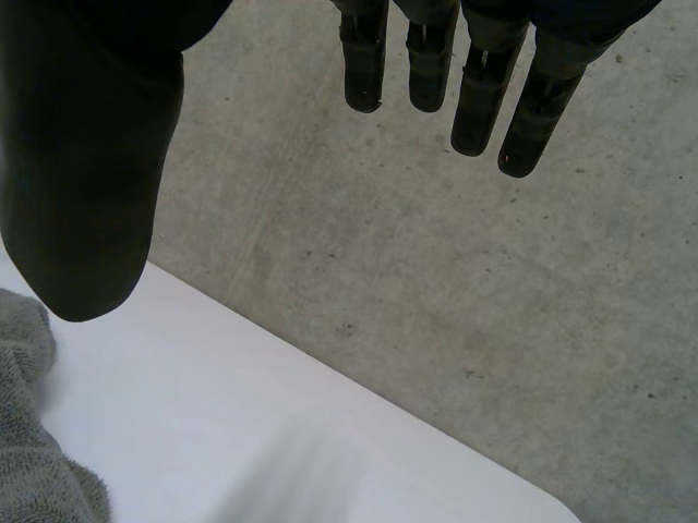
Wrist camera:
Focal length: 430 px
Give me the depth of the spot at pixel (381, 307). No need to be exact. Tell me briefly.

0.69 m, roughly.

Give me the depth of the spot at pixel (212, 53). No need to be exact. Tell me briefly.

0.70 m, roughly.

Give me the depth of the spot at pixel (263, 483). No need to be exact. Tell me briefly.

0.43 m, roughly.

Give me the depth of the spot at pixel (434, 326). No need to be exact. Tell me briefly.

0.67 m, roughly.

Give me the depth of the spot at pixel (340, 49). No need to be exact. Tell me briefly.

0.65 m, roughly.

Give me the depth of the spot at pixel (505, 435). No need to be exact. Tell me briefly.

0.67 m, roughly.

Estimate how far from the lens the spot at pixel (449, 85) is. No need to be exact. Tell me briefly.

It's 0.62 m away.

